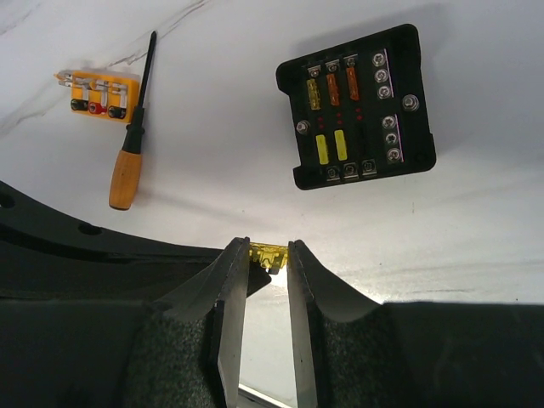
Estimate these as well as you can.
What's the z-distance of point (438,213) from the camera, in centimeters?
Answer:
22.3 cm
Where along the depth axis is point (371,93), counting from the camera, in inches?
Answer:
7.9 in
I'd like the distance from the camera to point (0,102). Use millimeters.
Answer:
377 mm
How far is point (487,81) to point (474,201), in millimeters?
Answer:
74 mm
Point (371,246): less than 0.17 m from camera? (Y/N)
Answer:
N
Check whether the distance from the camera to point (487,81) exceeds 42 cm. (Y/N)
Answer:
N
